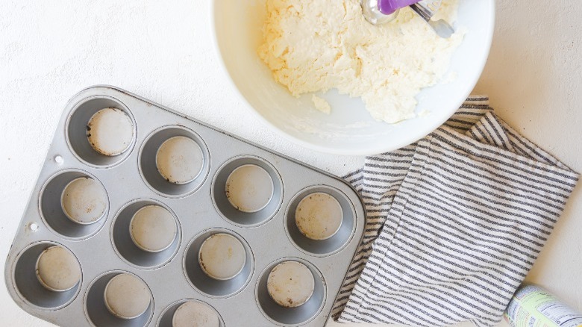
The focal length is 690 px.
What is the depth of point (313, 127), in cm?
61.3
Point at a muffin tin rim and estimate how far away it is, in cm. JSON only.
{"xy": [201, 172], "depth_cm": 68.5}
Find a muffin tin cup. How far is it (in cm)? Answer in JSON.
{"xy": [330, 241], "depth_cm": 68.8}
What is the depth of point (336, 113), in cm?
61.9
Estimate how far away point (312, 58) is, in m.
0.599
